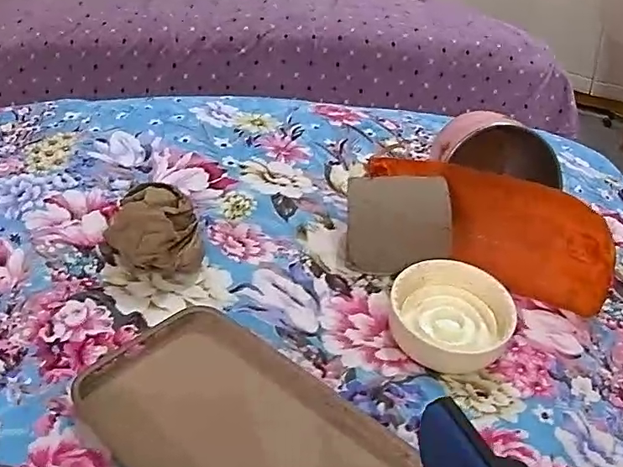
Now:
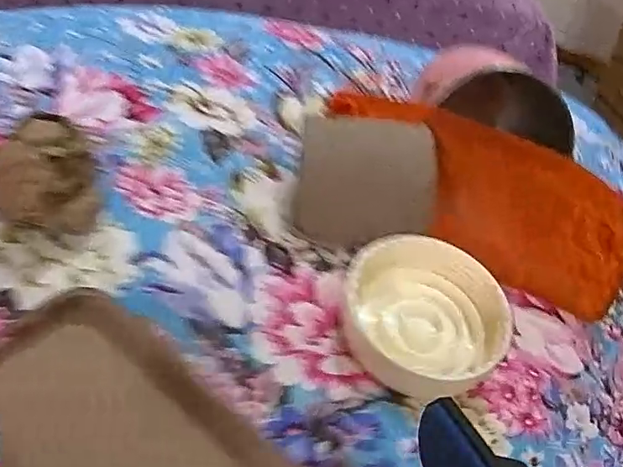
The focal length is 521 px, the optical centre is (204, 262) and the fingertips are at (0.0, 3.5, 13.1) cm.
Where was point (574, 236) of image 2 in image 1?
[567, 250]
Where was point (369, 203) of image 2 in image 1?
[402, 240]
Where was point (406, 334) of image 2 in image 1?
[438, 331]
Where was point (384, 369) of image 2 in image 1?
[423, 354]
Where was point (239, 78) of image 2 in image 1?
[296, 153]
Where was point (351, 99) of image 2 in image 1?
[384, 162]
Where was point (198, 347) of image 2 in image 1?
[285, 345]
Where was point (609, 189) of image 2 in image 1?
[596, 212]
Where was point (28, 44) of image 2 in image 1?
[117, 129]
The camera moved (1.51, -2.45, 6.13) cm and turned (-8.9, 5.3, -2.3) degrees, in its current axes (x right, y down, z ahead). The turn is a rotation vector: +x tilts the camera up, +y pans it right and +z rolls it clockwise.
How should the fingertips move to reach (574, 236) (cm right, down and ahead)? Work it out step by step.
In image 1: (567, 250)
Lens distortion: too large to triangulate
Depth: about 17.6 cm
Right of the camera: about 15.4 cm
Down from the camera: about -1.1 cm
Offset = (right, down, depth) - fingertips = (15.4, -1.1, 17.6) - (0.0, 3.5, 13.1) = (15.4, -4.6, 4.5) cm
Would the fingertips close on that exact spot? no
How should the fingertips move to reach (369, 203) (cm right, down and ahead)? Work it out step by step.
In image 1: (402, 240)
Lens distortion: small
Corrected for the turn = (402, 240) rotated by (8.9, -5.3, 2.3) degrees = (354, 167)
Disparity in y = 167 - 203 = -36 px
Pixels from centre = 167 - 262 = -95 px
Depth = (focal length * move down - pixels from centre * move ahead) / disparity = (521 * (-2.45) - (-95) * 6.13) / (-36) = (-1276.45 - (-582.35)) / (-36) = -694.1 / (-36) = 19.3 cm
Right of the camera: about 6.4 cm
Down from the camera: about -2.3 cm
Offset = (right, down, depth) - fingertips = (6.4, -2.3, 19.3) - (0.0, 3.5, 13.1) = (6.4, -5.8, 6.2) cm
Would the fingertips close on that exact spot? no
